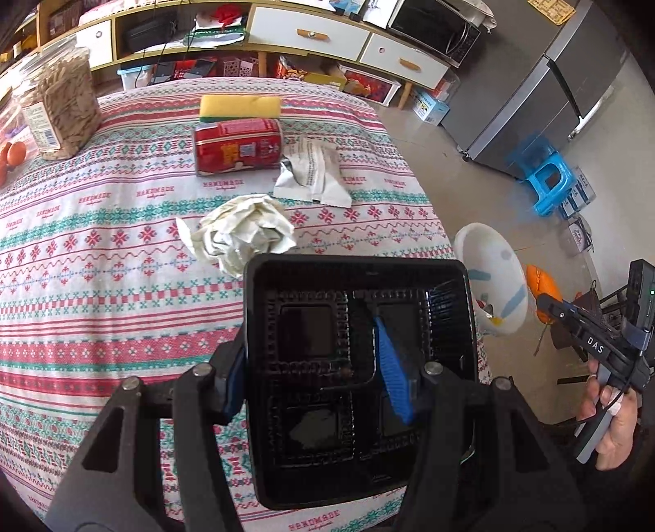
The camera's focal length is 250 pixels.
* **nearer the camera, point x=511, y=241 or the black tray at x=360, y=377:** the black tray at x=360, y=377
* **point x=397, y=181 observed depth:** 0.31 meters
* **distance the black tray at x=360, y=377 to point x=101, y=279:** 0.20 meters
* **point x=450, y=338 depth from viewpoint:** 0.12 meters
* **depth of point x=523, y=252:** 0.96 meters
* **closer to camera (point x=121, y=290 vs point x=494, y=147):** point x=121, y=290
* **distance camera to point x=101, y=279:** 0.15 meters
